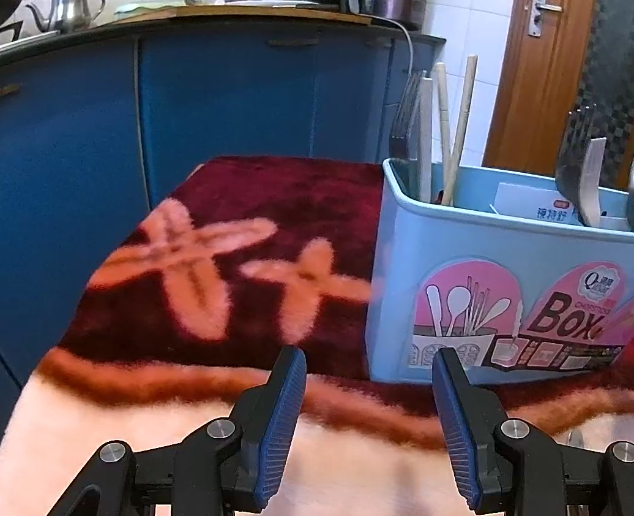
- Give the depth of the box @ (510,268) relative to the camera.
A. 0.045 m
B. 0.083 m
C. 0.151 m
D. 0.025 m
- C
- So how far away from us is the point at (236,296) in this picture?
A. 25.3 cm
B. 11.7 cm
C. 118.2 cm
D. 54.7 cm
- A
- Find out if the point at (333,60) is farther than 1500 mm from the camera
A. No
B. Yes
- A
